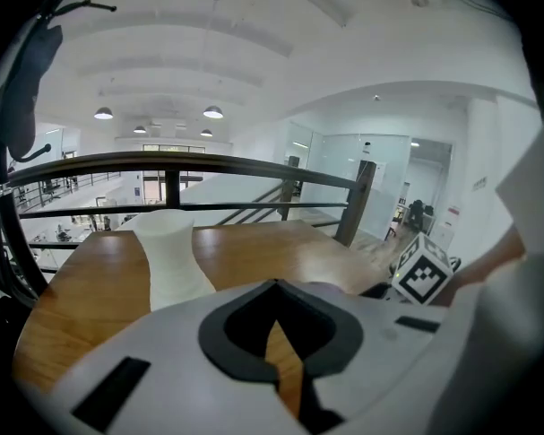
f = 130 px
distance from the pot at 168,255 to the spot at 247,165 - 57 cm.
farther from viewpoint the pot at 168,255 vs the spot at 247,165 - The spot at 247,165.
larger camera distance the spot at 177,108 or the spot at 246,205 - The spot at 177,108.
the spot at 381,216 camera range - 264 cm.
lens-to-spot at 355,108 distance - 248 cm.
